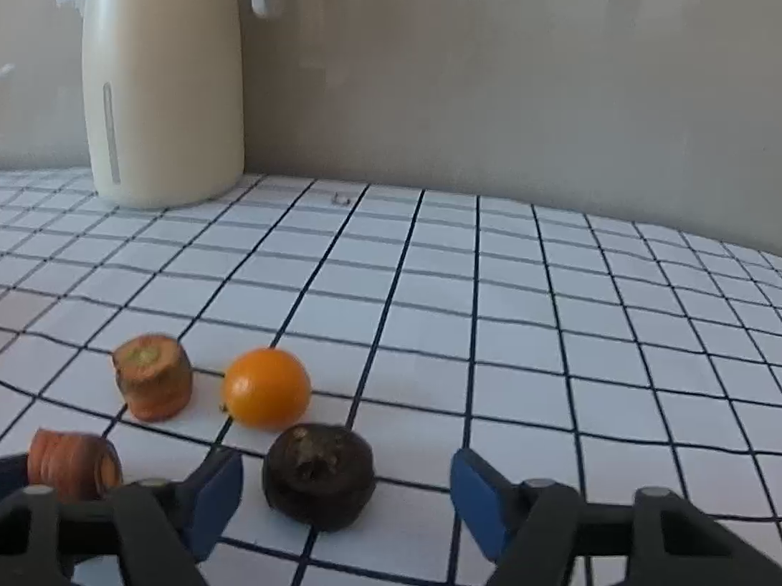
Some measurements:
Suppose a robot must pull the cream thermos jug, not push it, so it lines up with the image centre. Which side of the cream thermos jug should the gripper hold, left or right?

right

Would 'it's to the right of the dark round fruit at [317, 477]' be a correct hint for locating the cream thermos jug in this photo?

no

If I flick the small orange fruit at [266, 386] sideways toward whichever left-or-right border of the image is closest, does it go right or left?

left

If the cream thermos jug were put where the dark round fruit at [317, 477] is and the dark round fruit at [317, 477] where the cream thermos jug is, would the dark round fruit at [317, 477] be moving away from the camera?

yes

